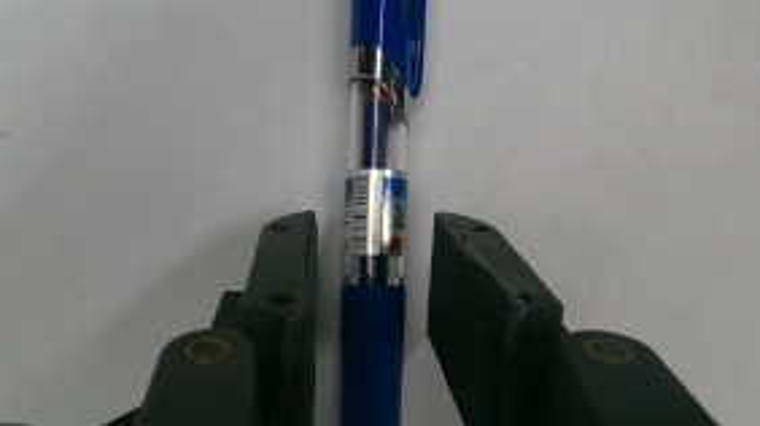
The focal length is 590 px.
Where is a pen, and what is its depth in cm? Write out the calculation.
Pixel: (370, 346)
Endpoints: (342, 254), (404, 256)
Size in pixels = √((404 − 342)² + (256 − 254)²) = 62 px
True size ≈ 1.0 cm
Distance = focal length × true size ÷ size in pixels = 590 × 1.0 ÷ 62 = 9.5 cm
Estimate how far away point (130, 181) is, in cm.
11.1
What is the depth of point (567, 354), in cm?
7.1
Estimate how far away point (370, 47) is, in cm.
9.5
